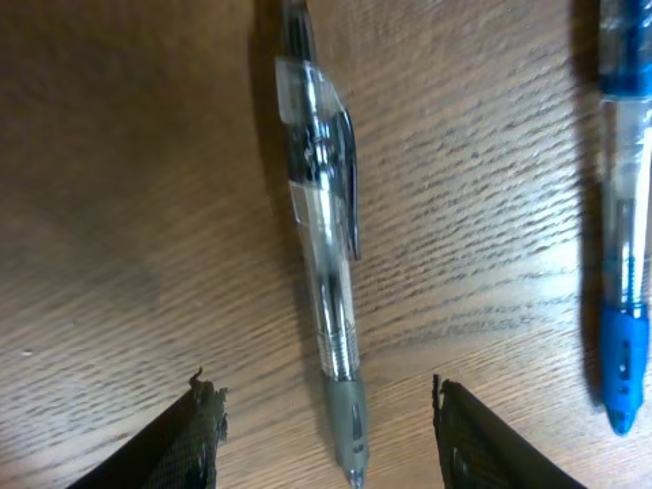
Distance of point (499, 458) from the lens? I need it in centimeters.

6.3 cm

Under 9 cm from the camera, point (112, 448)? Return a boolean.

false

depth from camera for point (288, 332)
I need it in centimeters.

12.4 cm

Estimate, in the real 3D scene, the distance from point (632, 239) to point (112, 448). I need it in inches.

6.4 in

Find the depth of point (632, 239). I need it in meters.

0.106 m

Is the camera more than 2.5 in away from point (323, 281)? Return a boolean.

true

